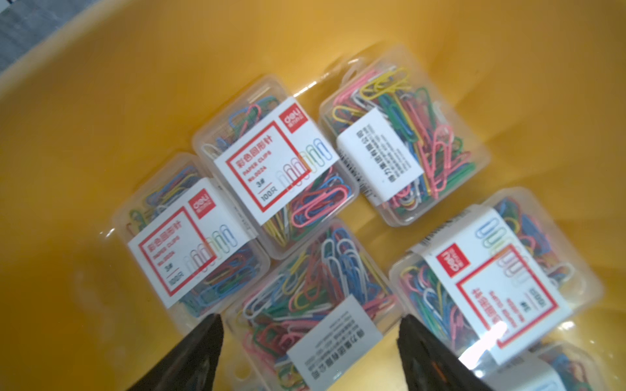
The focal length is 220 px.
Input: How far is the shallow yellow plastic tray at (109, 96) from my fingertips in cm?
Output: roughly 11.2 cm
